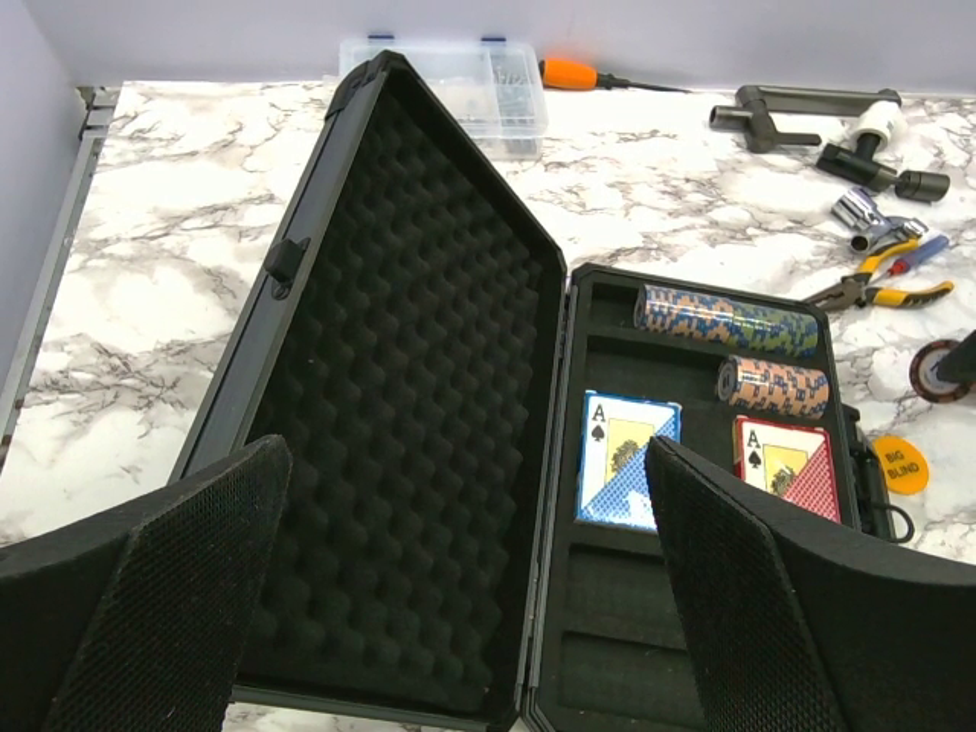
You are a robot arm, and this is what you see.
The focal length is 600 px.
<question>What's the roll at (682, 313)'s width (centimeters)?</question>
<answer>3.3 centimeters</answer>
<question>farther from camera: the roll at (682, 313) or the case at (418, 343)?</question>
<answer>The roll</answer>
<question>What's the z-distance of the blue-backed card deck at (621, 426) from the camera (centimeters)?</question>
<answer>40.3 centimeters</answer>
